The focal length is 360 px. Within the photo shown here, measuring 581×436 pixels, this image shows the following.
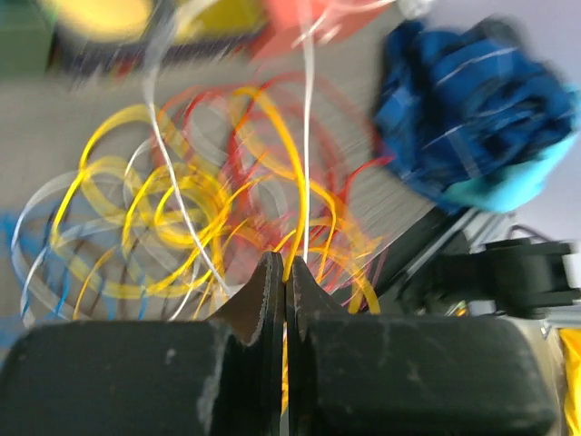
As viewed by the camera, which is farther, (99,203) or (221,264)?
(221,264)

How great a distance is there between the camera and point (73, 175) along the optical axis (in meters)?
0.243

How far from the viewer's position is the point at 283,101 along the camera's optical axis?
0.377 metres

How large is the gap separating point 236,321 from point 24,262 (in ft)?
0.671

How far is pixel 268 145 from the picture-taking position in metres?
0.353

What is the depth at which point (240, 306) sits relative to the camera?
0.088 m

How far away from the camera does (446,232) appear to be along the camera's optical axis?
528 millimetres

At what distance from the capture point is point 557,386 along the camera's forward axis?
0.672 metres

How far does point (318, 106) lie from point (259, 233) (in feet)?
0.586

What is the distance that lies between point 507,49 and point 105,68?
0.489 meters

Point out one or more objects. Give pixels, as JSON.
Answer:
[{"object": "yellow strand", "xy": [294, 172]}]

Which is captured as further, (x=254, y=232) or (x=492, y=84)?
(x=492, y=84)

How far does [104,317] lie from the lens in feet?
0.778

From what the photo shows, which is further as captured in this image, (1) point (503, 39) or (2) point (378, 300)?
(1) point (503, 39)

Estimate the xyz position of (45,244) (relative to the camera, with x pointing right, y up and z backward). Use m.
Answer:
(-0.156, -0.016, -0.225)

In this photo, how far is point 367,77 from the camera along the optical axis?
480 millimetres

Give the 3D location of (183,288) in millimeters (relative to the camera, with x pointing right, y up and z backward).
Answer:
(-82, -52, -273)

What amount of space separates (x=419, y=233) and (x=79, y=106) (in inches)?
16.69
